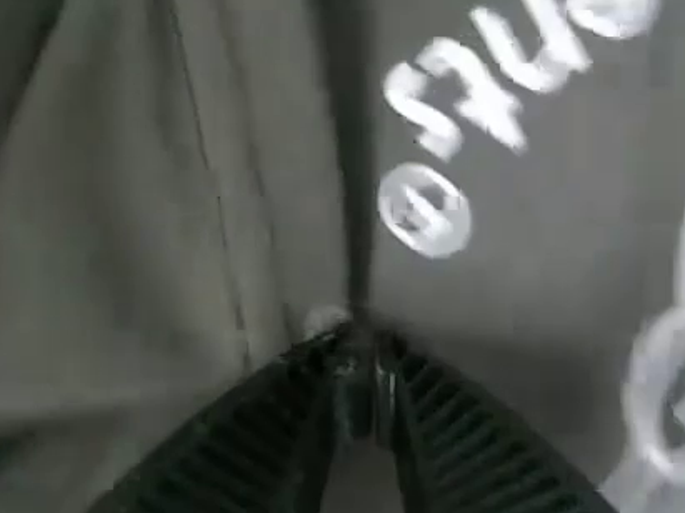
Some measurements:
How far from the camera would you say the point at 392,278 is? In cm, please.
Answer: It's about 13.8 centimeters away.
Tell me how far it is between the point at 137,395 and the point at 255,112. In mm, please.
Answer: 56 millimeters or so.
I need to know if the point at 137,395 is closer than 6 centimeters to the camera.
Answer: no
